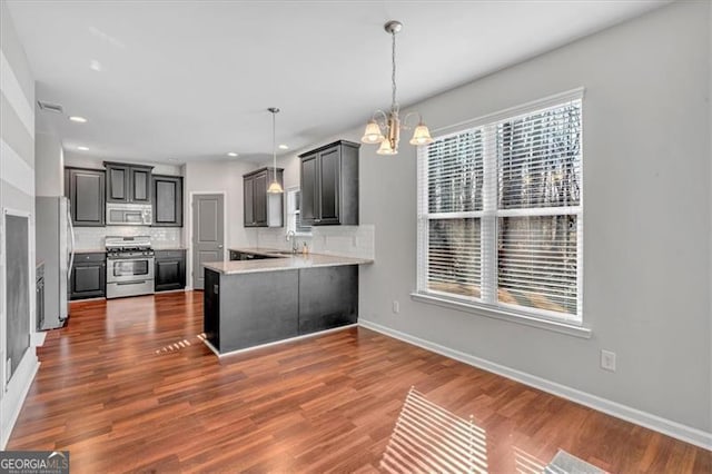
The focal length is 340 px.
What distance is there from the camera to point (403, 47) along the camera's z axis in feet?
8.48

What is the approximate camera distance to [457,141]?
337 centimetres

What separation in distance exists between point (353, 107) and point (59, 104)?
3164 mm

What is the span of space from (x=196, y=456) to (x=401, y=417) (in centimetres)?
126

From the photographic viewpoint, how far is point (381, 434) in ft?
6.95

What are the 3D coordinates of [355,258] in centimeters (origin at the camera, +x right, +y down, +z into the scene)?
(-1, 29, 456)

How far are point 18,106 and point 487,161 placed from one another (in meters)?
3.65

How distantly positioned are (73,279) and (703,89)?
8017 mm

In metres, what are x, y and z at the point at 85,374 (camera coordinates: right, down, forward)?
(-2.34, 1.19, 2.96)

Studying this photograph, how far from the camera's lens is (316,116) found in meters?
4.17

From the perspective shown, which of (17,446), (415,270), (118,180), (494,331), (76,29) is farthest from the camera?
(118,180)

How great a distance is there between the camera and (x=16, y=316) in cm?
239

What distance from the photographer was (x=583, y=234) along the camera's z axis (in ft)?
8.14

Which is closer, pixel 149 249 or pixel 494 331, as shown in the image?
pixel 494 331

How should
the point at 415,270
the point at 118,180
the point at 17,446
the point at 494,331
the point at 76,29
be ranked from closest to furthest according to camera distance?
1. the point at 17,446
2. the point at 76,29
3. the point at 494,331
4. the point at 415,270
5. the point at 118,180

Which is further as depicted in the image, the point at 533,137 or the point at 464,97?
the point at 464,97

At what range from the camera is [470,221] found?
3.29 meters

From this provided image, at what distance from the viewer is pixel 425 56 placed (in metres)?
2.72

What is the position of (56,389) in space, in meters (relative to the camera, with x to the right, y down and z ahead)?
(-2.33, 1.19, 2.66)

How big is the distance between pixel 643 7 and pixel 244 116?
377 centimetres

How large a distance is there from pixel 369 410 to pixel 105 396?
1980mm

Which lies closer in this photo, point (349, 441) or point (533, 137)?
point (349, 441)

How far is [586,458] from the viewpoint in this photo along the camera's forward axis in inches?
74.5
